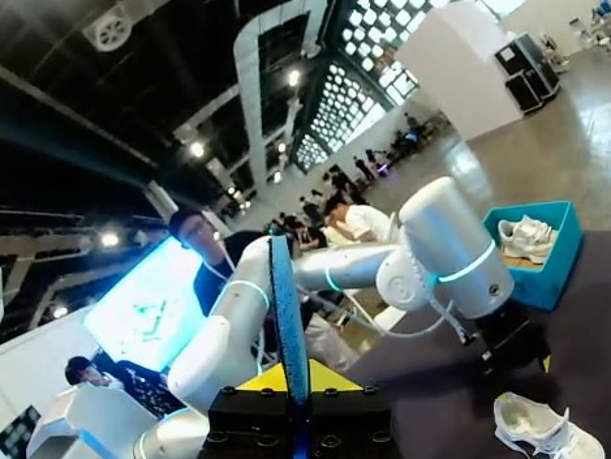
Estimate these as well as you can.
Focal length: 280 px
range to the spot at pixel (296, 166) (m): 7.82
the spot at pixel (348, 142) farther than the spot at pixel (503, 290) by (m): 7.44
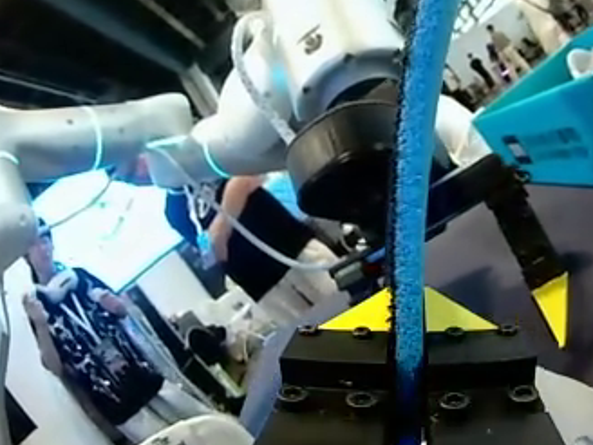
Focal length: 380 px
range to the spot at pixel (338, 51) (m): 0.22
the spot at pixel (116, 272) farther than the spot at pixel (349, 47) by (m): 1.61
